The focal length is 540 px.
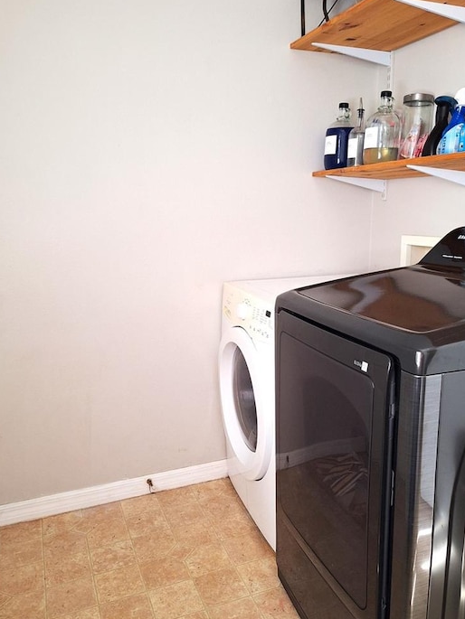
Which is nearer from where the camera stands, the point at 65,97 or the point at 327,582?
the point at 327,582

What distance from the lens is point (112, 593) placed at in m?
1.77

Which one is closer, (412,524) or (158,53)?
(412,524)

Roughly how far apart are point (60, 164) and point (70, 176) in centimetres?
5

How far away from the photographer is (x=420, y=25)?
1.91 metres

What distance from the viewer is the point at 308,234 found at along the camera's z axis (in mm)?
2395

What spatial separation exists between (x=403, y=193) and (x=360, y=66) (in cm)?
60

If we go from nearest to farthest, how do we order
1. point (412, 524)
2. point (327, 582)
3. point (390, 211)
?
1. point (412, 524)
2. point (327, 582)
3. point (390, 211)

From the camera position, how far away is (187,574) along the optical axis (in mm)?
1836

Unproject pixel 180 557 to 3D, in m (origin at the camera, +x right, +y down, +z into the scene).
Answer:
(-0.19, 0.89, 1.93)

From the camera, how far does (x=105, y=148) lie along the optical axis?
2058 millimetres

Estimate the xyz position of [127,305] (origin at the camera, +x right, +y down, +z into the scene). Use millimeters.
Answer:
(-423, -14, 2190)

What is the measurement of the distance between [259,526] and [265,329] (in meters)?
0.80

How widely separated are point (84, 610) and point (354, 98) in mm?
2210

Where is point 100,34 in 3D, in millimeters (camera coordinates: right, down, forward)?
(-475, -995, 1990)

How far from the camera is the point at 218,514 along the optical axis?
7.12ft

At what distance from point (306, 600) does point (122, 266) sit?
1.35 m

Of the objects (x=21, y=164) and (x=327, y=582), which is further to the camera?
(x=21, y=164)

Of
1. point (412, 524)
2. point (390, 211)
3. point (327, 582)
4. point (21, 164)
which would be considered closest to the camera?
point (412, 524)

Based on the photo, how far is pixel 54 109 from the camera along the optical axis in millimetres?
1976

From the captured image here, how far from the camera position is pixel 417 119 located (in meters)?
1.92

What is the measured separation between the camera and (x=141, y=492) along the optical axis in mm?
2331

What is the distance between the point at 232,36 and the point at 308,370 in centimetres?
146
